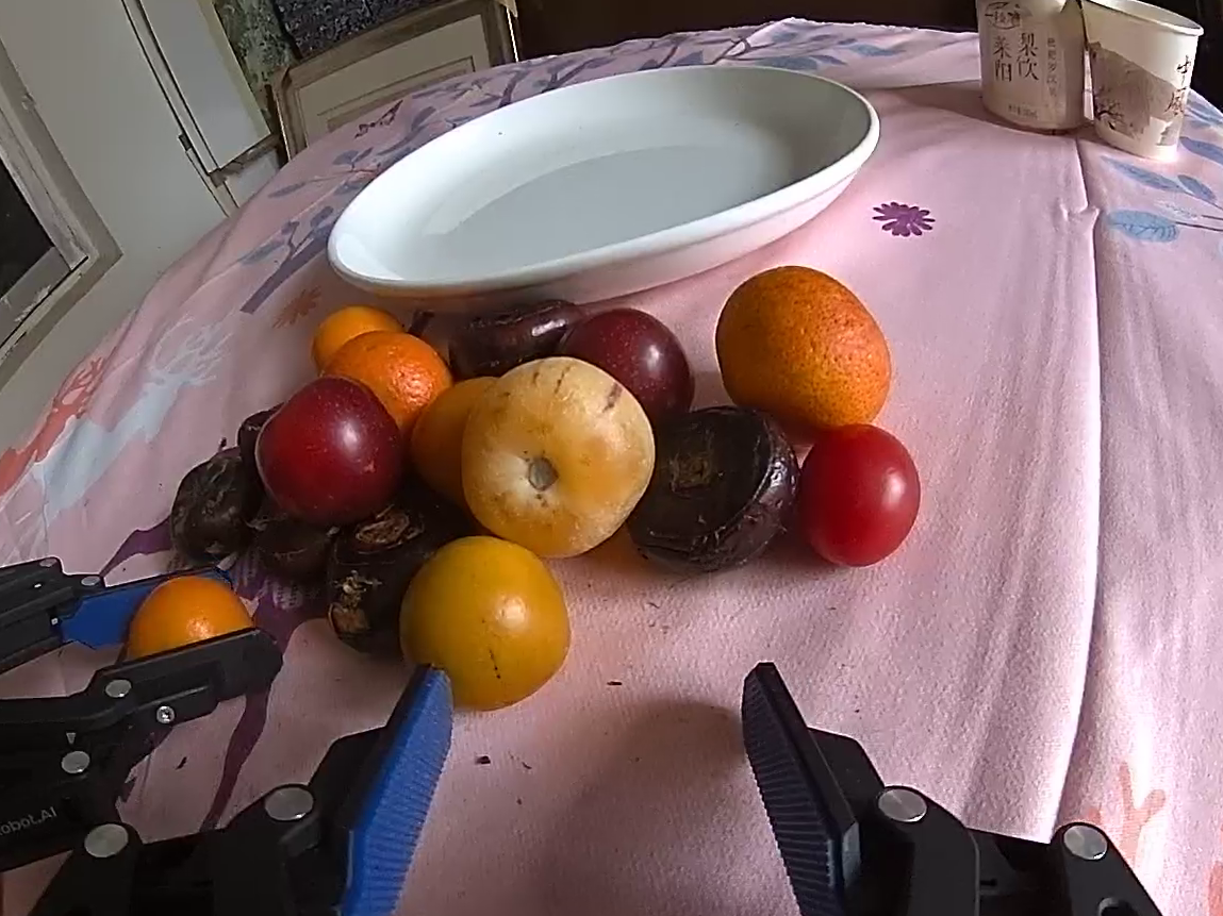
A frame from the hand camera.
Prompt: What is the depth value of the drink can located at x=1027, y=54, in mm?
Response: approx. 226 millimetres

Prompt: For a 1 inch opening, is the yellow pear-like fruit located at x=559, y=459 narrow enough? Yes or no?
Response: no

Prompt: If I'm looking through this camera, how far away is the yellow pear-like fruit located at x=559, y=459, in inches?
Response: approx. 5 inches

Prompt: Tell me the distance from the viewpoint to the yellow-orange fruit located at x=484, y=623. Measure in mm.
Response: approx. 125 millimetres

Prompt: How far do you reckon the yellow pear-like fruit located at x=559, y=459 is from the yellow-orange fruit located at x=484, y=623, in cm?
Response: approx. 4 centimetres

